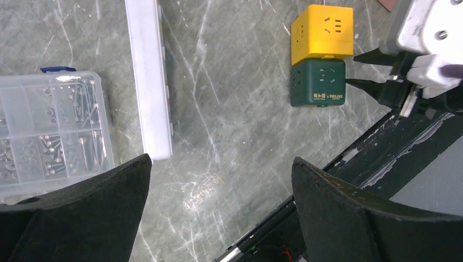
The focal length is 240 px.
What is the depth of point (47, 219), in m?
0.06
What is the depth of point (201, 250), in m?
0.37
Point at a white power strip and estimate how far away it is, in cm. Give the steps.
Pixel: (148, 81)
Edge pixels: (135, 80), (166, 77)
Span in pixels = √((166 - 135)² + (80 - 77)²) = 31 px
Physical span ≈ 3.1 cm
Distance from the camera = focal length × physical span / span in pixels = 240 × 3.1 / 31 = 24.0 cm
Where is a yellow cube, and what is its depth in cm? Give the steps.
Pixel: (322, 27)
Edge pixels: (291, 34), (352, 34)
Span in pixels = 352 - 291 = 61 px
Physical span ≈ 7.6 cm
Distance from the camera = focal length × physical span / span in pixels = 240 × 7.6 / 61 = 29.9 cm
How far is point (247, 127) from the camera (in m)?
0.35
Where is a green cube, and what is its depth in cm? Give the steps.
Pixel: (317, 88)
Edge pixels: (290, 82), (345, 82)
Span in pixels = 345 - 290 = 55 px
Physical span ≈ 6.9 cm
Distance from the camera = focal length × physical span / span in pixels = 240 × 6.9 / 55 = 30.1 cm
